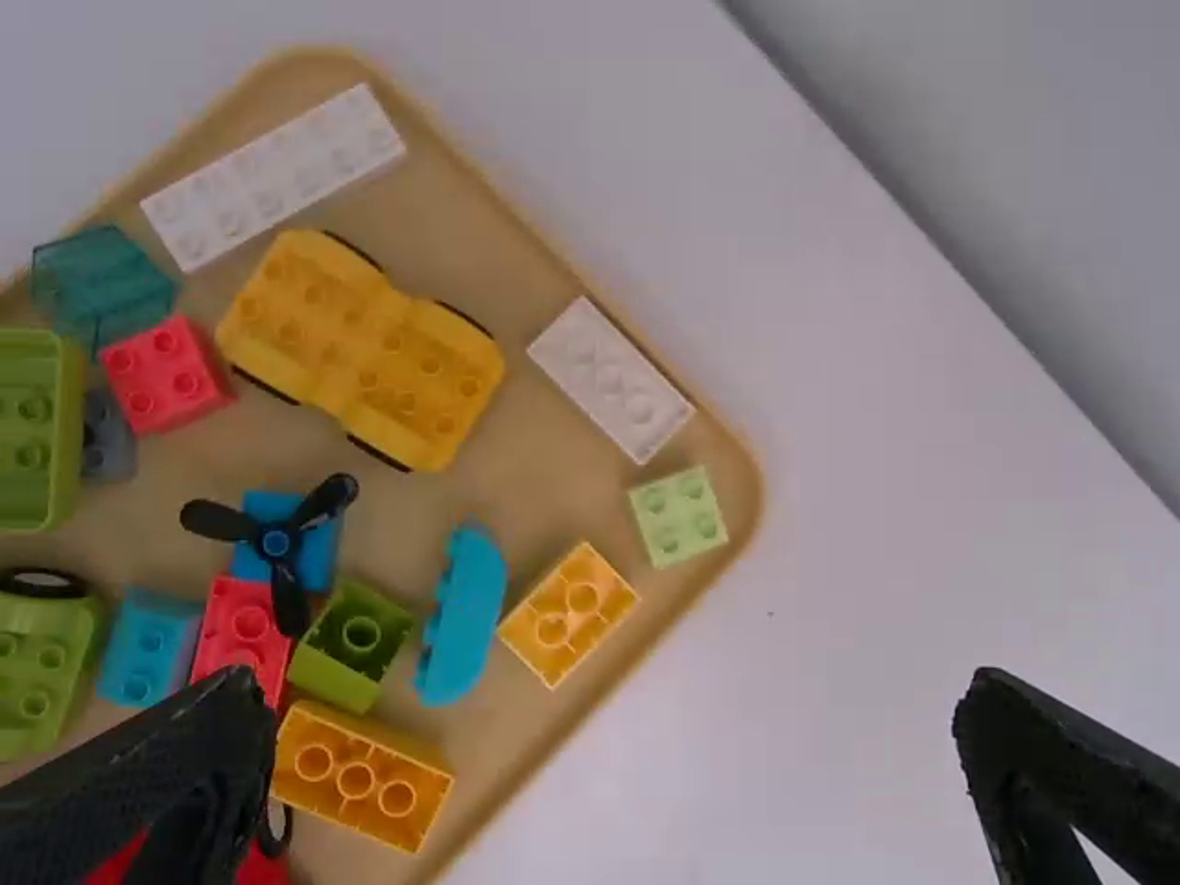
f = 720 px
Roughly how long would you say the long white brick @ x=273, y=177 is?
approx. 0.097m
